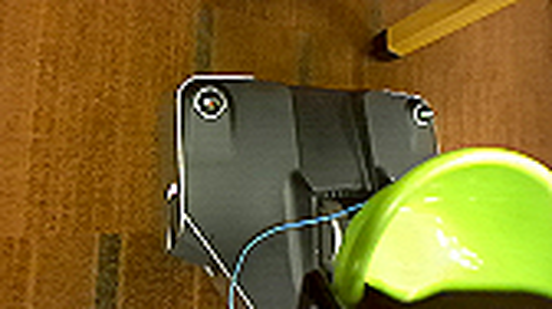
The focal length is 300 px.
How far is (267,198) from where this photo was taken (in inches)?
20.30

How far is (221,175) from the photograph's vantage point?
0.496 metres

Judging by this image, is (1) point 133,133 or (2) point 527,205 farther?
(1) point 133,133

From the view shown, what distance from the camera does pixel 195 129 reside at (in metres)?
0.497

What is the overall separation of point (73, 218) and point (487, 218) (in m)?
0.790

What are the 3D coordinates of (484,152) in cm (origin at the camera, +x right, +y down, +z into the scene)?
(8.0, -0.1, 11.4)

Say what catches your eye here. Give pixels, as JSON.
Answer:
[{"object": "lime-green bowl", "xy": [461, 221]}]

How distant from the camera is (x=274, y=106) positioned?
0.560 meters

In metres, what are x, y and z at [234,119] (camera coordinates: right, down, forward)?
(-0.072, -0.061, 0.525)

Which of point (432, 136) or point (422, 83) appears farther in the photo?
point (422, 83)

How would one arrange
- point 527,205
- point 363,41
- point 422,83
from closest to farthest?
point 527,205 < point 363,41 < point 422,83

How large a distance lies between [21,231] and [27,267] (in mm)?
80

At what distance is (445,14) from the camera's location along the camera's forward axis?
0.851m

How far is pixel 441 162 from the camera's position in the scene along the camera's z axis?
118 mm

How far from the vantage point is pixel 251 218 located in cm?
49.9

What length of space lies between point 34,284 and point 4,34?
0.553m

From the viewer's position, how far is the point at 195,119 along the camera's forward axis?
49.9cm

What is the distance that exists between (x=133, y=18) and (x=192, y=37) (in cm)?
14.8
